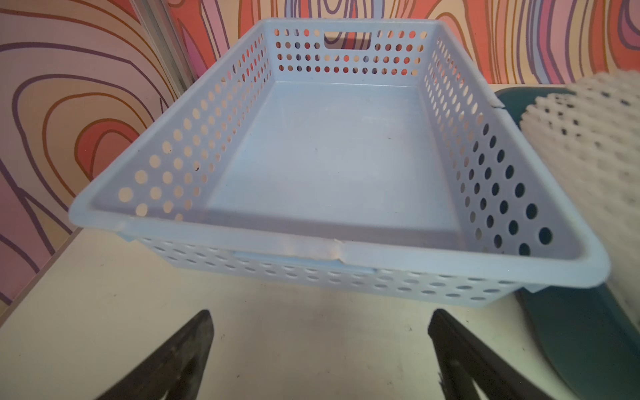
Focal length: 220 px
Query: Does the end effector need a leftward or rightward shift to align with the blue basket at (380,257)? Tell me briefly.
Result: right
Query: how far forward must the claw go to be level with the blue basket at (380,257)
Tell me briefly.
Result: It's 1.2 centimeters.
